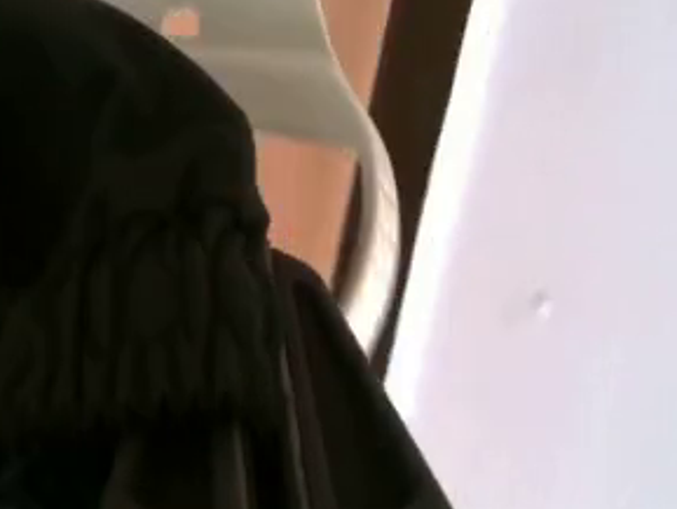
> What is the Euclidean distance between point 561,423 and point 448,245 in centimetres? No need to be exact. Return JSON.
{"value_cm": 17}
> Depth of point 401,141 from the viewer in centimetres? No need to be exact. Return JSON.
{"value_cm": 70}
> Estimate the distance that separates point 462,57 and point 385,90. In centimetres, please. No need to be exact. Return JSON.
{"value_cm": 8}
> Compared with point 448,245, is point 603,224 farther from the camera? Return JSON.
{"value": false}
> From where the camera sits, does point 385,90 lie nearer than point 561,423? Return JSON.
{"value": false}
